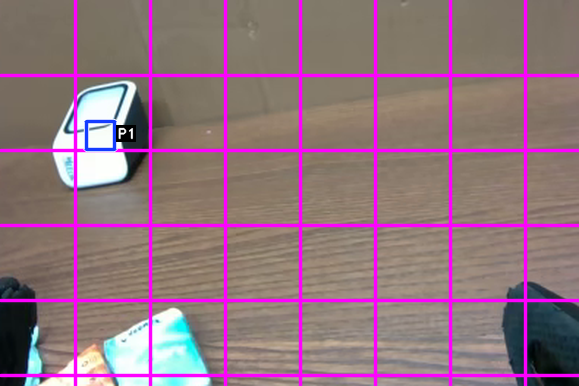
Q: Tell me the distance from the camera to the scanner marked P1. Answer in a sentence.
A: The camera is 55.2 cm from the scanner marked P1.
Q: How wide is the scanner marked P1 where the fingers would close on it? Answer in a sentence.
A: It's about 12.0 cm across.
